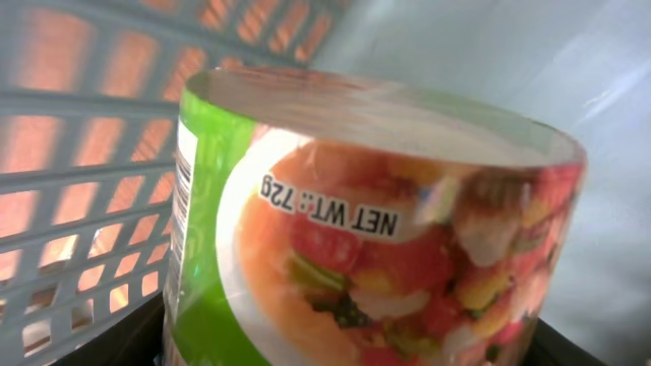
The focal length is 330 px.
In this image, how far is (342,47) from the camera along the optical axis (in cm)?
19.5

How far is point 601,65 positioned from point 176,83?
0.192 m

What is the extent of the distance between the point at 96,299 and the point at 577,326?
0.941 feet

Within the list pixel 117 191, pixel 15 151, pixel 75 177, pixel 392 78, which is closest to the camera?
pixel 15 151

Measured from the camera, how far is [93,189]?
14.6cm

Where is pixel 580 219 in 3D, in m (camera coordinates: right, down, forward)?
(0.130, 0.018, 0.168)

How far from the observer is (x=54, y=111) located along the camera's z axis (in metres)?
0.109

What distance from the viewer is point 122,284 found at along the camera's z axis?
0.223 m

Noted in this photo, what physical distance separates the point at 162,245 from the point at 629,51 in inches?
11.10

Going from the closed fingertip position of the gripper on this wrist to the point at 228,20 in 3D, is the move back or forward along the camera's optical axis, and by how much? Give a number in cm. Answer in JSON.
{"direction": "forward", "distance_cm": 3.9}

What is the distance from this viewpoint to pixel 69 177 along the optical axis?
133mm

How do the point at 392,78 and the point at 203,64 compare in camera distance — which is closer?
the point at 203,64

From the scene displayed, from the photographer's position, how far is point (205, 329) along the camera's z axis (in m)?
0.056

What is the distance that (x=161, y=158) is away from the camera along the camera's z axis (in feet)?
0.539

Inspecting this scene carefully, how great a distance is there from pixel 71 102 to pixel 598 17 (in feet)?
0.717

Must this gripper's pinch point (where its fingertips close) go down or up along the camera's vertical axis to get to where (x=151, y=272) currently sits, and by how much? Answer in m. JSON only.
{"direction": "down", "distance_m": 0.031}

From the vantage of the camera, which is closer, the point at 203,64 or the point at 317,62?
the point at 203,64

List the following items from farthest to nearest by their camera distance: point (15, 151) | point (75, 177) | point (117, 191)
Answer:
1. point (117, 191)
2. point (75, 177)
3. point (15, 151)

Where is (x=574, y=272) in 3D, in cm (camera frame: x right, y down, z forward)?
(13.2, 4.8, 17.5)

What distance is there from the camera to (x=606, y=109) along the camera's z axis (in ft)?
0.507

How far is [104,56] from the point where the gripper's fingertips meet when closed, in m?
0.106

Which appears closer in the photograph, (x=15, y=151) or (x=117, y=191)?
(x=15, y=151)

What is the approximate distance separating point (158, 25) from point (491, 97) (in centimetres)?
15.7

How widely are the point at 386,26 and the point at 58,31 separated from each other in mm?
149

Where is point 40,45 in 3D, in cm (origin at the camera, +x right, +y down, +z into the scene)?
(-8.2, -3.9, 9.3)

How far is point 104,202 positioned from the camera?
158mm

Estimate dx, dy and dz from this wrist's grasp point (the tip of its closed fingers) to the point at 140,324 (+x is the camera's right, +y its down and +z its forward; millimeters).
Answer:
(-38, -4, -27)
